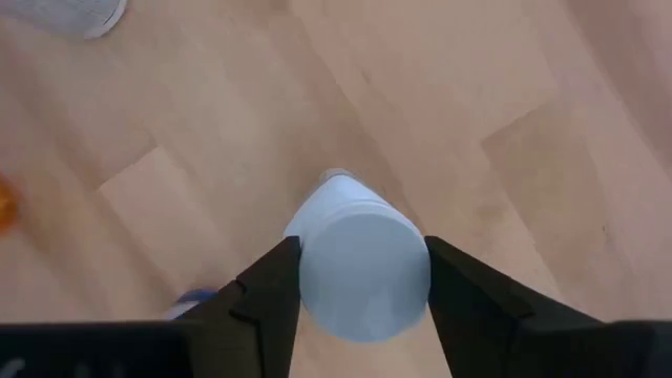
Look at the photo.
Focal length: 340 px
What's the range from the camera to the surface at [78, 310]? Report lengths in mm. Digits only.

190

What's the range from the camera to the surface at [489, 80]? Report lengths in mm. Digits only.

167

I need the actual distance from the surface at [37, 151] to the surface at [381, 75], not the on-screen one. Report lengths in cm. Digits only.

18.0

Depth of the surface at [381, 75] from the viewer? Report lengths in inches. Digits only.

6.6

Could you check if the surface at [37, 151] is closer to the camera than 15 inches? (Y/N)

Y.

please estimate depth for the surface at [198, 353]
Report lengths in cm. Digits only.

4.1

